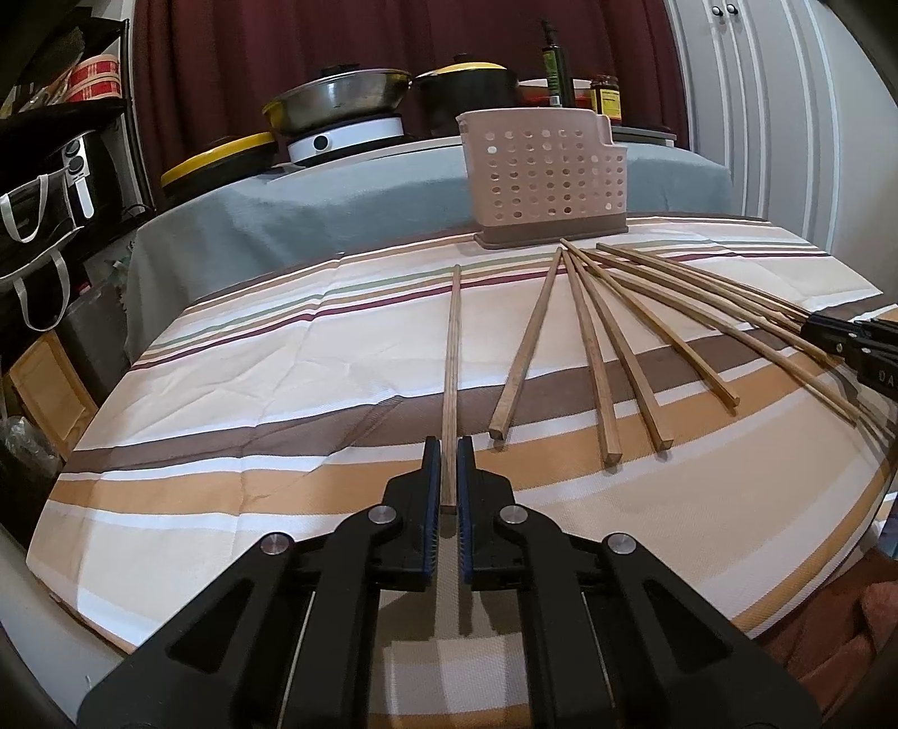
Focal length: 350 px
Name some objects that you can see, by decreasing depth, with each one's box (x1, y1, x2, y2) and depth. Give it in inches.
black pot: [413, 56, 521, 137]; 21.5 in
white portable stove: [287, 114, 413, 167]; 20.5 in
yellow label jar: [591, 75, 622, 124]; 20.4 in
black pot: [161, 132, 278, 209]; 19.8 in
stainless steel pot: [263, 69, 411, 137]; 18.6 in
pink plastic basket: [457, 108, 627, 247]; 12.0 in

